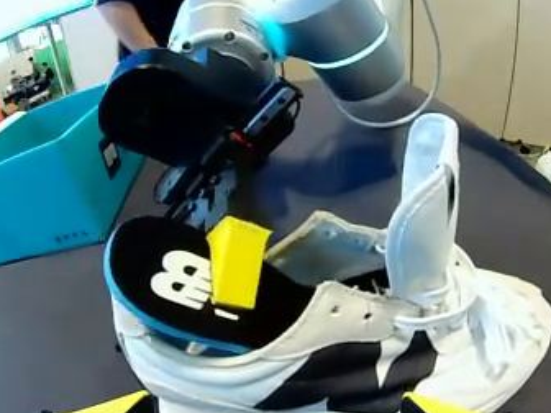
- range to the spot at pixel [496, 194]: 0.40 meters
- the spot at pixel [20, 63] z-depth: 4.08 meters
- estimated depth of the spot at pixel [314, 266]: 0.19 meters
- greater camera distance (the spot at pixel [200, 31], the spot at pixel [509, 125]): The spot at pixel [509, 125]
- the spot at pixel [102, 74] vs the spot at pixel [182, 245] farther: The spot at pixel [102, 74]
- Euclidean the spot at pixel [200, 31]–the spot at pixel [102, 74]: 2.47 meters
